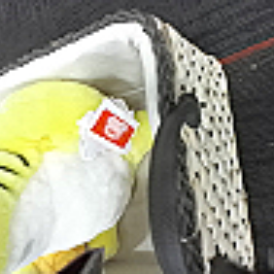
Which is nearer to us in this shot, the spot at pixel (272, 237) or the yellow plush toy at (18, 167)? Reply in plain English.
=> The yellow plush toy at (18, 167), by the look of it.
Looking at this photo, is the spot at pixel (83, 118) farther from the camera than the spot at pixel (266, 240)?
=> No.
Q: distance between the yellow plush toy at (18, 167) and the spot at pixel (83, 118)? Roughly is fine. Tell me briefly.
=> Roughly 7 centimetres.
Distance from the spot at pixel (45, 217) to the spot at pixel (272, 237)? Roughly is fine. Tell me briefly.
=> Around 26 centimetres, point to point.
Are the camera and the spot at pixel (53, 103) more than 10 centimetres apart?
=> Yes.
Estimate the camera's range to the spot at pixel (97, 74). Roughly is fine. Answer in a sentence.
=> I'd say 27 centimetres.
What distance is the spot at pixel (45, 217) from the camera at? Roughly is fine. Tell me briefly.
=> 24 centimetres or so.
